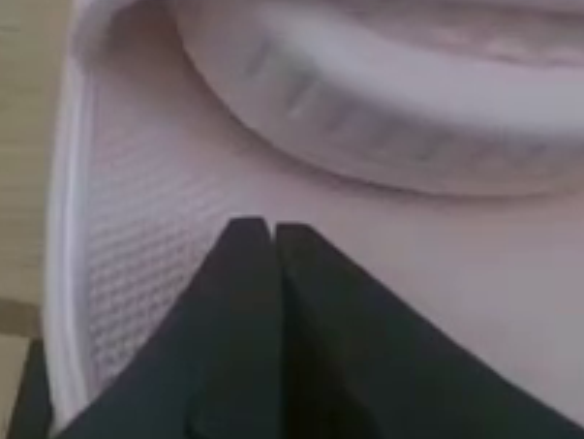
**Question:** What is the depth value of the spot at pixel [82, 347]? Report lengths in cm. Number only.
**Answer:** 10.5

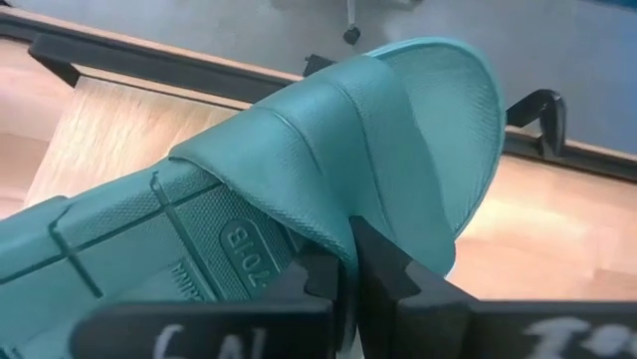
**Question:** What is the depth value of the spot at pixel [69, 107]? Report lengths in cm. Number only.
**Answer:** 32.8

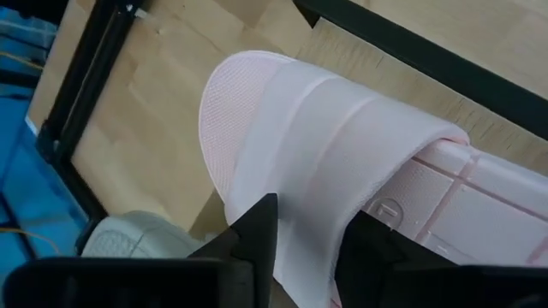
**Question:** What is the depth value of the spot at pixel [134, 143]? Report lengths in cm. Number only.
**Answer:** 45.5

